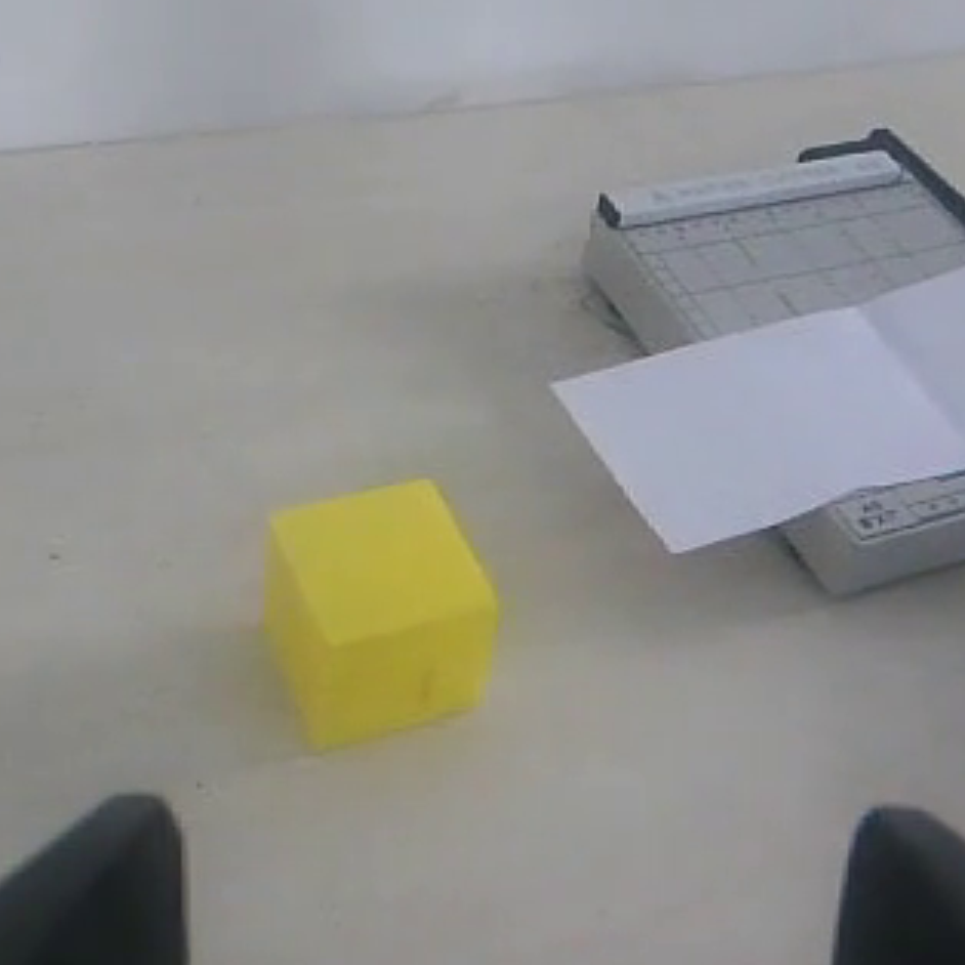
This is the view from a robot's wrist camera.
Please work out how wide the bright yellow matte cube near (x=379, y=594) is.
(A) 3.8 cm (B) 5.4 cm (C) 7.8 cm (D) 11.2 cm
C
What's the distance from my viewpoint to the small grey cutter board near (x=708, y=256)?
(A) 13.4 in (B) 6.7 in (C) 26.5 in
C
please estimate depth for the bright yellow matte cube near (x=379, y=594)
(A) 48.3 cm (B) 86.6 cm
A
